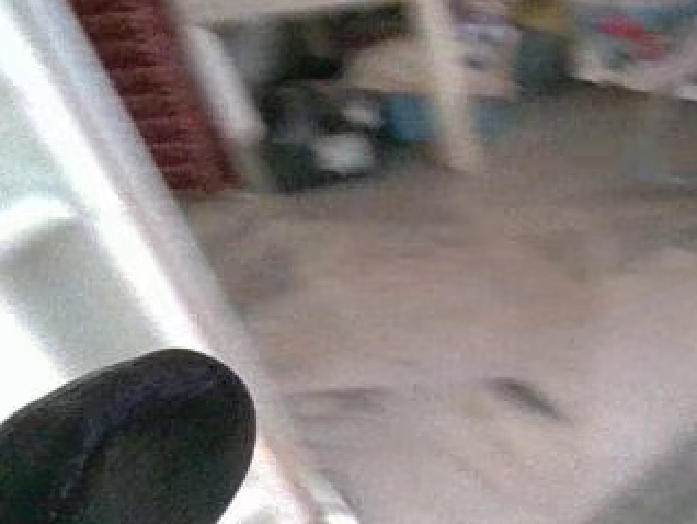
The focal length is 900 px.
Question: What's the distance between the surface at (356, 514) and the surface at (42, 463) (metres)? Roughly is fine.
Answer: 0.99 m

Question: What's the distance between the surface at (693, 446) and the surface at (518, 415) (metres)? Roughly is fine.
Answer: 0.21 m

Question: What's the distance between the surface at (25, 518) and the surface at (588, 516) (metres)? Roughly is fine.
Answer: 0.93 m

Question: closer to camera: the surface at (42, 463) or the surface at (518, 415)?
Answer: the surface at (42, 463)

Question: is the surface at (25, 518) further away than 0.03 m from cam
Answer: yes

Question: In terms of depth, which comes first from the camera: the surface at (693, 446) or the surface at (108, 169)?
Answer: the surface at (108, 169)

